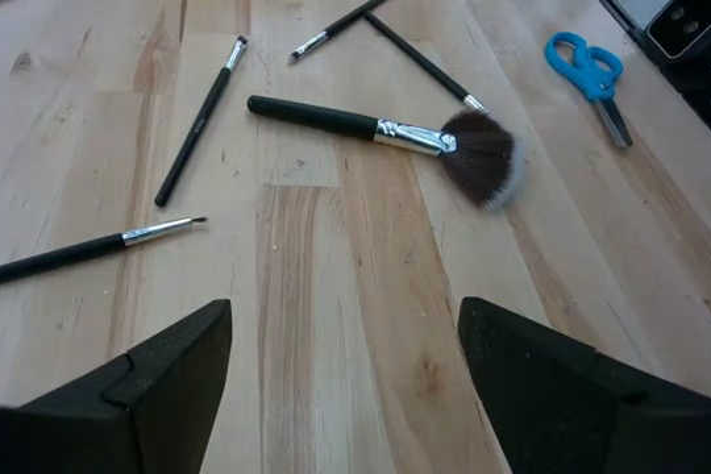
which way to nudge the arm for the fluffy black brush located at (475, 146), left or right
right
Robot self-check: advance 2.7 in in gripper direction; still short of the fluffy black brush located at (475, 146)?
yes
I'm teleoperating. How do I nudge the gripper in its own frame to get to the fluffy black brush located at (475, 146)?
3.1 in right / 1.0 in up / 5.3 in forward
